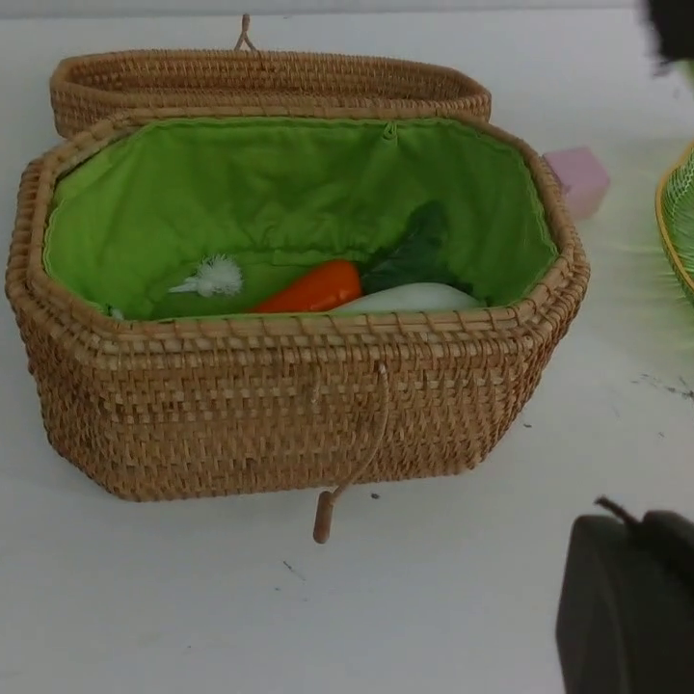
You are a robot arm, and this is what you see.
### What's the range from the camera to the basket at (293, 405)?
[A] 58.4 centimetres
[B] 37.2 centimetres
[B] 37.2 centimetres

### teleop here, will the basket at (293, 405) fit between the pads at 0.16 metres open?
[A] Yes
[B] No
[B] No

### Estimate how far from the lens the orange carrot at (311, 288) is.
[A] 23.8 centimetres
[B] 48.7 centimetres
[B] 48.7 centimetres

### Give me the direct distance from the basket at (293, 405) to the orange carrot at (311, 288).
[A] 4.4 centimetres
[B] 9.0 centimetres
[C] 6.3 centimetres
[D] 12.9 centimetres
[D] 12.9 centimetres

